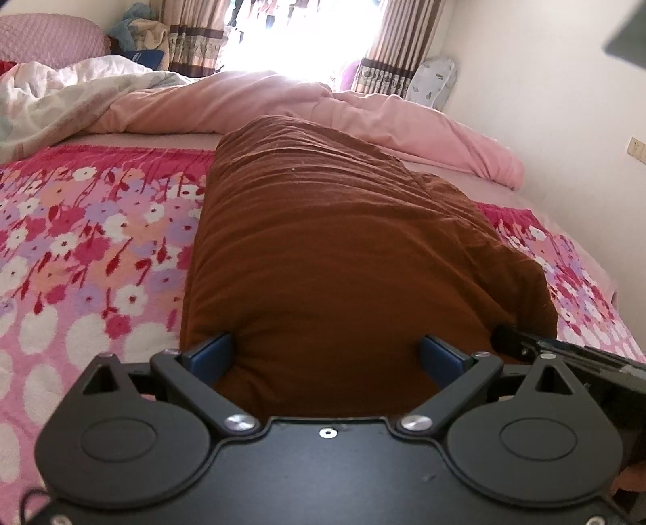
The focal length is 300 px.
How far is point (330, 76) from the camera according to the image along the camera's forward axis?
2.493 m

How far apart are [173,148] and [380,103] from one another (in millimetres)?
663

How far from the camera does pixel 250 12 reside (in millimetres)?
2112

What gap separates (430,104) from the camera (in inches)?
84.33

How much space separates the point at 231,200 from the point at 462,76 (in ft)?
8.197

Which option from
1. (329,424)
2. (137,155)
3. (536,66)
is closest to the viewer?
(329,424)

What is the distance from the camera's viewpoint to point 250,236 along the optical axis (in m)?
0.166

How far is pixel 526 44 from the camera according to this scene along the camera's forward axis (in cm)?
124.2

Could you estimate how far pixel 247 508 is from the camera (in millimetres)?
36

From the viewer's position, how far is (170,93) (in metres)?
0.554

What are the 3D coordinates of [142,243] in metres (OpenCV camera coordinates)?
(-0.194, -0.020, 0.268)

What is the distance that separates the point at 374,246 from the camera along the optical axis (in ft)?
0.543

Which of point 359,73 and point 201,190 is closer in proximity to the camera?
point 201,190

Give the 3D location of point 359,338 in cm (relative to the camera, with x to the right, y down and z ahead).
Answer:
(1.4, 3.6, 14.1)

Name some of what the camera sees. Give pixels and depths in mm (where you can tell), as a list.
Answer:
- large brown garment (335, 250): 160 mm
- pink duvet (323, 109): 750 mm
- floral bed cover (81, 250): 230 mm
- white blanket (61, 93)
- wall (565, 101): 1081 mm

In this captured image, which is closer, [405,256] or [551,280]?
[405,256]

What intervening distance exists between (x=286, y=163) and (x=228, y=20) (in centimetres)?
305.0

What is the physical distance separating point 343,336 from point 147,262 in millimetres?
215
